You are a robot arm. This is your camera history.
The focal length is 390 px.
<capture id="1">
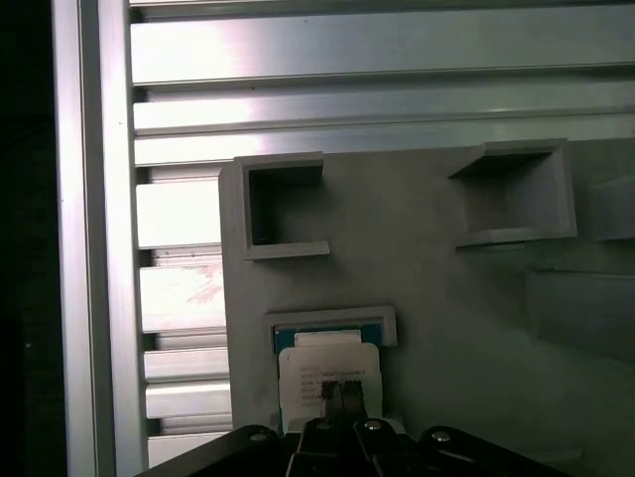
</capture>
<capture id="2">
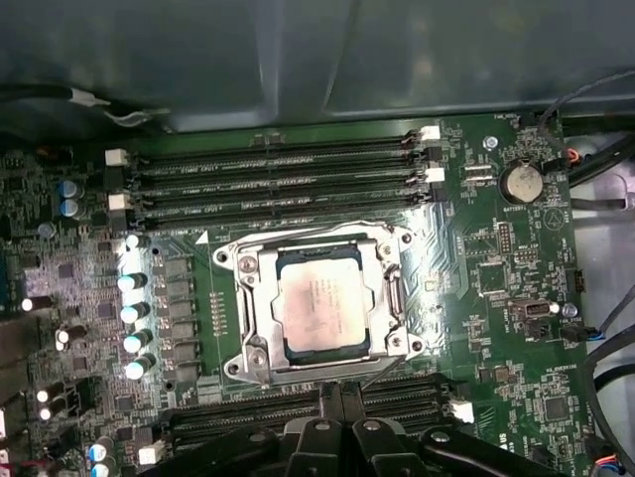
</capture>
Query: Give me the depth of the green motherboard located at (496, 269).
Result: 213 millimeters
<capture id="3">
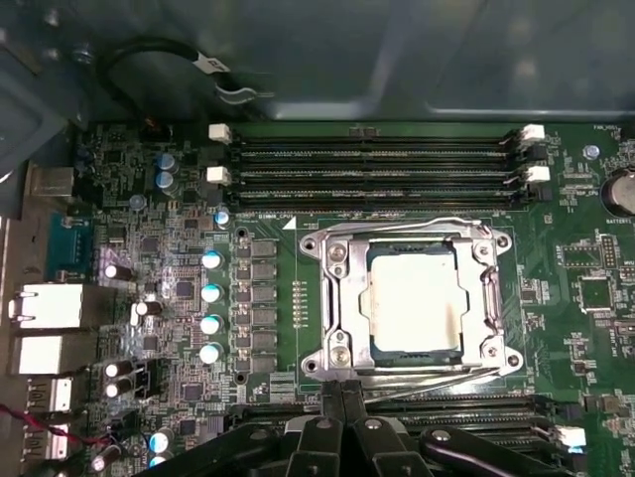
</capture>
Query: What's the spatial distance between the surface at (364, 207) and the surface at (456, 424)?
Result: 109 millimeters
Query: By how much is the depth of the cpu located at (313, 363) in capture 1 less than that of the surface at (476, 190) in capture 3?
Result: 32 millimeters
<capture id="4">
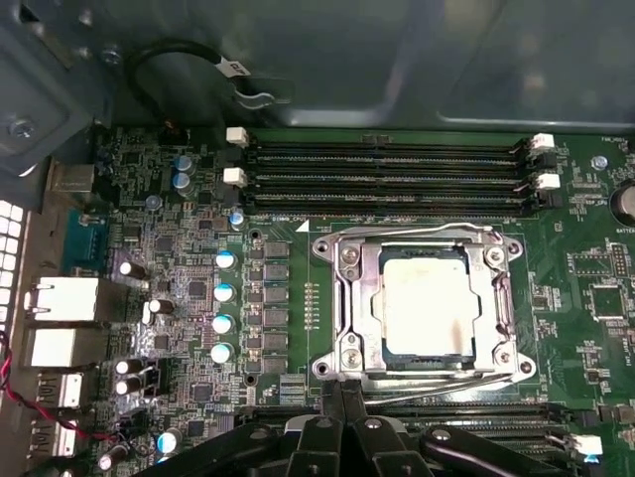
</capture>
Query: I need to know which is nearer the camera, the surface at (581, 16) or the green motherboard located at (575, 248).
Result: the surface at (581, 16)
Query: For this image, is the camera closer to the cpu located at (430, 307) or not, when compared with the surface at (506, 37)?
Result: no
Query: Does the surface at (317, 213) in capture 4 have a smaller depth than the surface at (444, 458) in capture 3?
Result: no
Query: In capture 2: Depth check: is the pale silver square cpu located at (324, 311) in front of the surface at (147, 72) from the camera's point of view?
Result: no
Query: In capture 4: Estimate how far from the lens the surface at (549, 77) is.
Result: 167 millimeters
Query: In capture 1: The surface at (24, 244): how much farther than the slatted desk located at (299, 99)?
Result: 815 millimeters
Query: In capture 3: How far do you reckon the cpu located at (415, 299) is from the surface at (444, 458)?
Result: 85 millimeters
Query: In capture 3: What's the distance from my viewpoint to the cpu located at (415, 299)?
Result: 180 millimeters
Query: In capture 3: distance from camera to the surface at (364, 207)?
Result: 192 millimeters
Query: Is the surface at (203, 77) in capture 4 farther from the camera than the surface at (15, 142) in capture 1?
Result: no
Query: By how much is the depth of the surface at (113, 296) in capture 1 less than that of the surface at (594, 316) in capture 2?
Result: 47 millimeters
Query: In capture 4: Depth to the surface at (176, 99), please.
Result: 181 millimeters
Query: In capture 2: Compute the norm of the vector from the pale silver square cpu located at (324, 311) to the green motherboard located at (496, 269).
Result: 97 millimeters
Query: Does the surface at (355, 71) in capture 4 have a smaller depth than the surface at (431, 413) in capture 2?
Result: yes
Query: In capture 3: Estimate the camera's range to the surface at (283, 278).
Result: 187 millimeters
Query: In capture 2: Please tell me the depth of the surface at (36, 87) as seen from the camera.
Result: 137 millimeters
